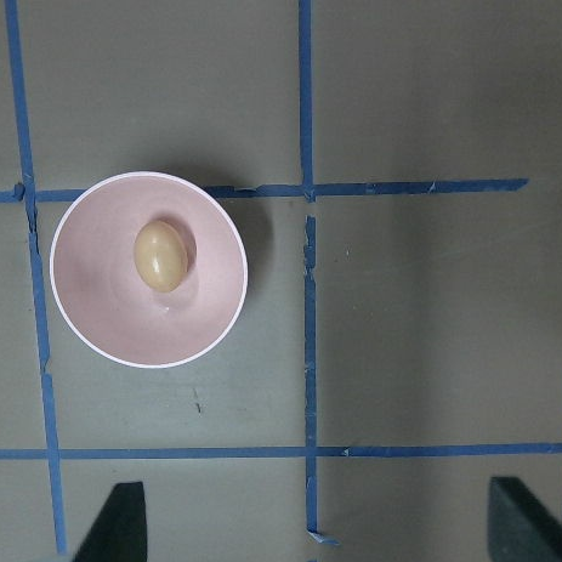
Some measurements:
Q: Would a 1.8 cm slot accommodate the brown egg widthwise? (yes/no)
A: no
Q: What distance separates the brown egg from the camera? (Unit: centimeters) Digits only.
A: 45.4
